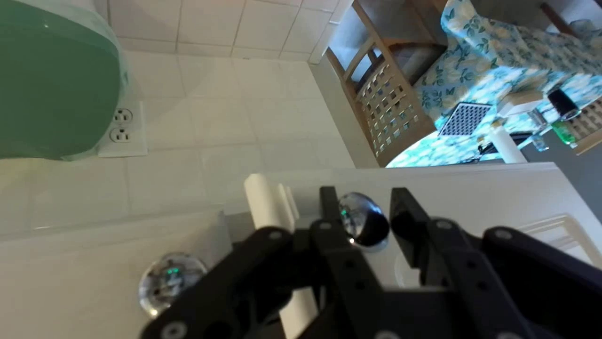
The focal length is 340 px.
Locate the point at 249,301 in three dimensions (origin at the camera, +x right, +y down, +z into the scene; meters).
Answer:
(-0.015, 0.038, 0.100)

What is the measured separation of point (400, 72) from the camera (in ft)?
4.835

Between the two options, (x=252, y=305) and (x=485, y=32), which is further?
(x=485, y=32)

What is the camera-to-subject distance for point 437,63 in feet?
5.422

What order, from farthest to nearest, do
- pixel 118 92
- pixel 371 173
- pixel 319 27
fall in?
pixel 319 27
pixel 118 92
pixel 371 173

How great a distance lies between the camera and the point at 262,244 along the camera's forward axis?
0.113m

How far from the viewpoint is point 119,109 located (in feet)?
1.783

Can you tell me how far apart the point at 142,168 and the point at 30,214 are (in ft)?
0.465

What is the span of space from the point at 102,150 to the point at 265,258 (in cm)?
48.3

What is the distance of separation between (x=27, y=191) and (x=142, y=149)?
148 mm

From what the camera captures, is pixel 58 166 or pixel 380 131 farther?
pixel 380 131

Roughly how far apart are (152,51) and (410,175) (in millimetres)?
584

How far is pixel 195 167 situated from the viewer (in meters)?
0.544

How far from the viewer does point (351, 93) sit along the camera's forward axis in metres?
1.758

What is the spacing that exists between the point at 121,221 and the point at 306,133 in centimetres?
35.9

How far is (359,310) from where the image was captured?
77 millimetres

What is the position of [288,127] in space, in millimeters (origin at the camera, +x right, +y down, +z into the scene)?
(-27, -83, 667)

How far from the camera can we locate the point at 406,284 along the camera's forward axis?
16.9cm

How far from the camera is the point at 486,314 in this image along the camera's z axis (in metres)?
0.076

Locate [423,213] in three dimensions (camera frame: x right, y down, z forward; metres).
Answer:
(0.048, 0.017, 0.137)

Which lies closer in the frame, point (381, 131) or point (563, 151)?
point (381, 131)

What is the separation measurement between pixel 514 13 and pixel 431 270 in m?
3.043

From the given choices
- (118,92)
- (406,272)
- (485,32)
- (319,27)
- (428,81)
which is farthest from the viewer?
(428,81)
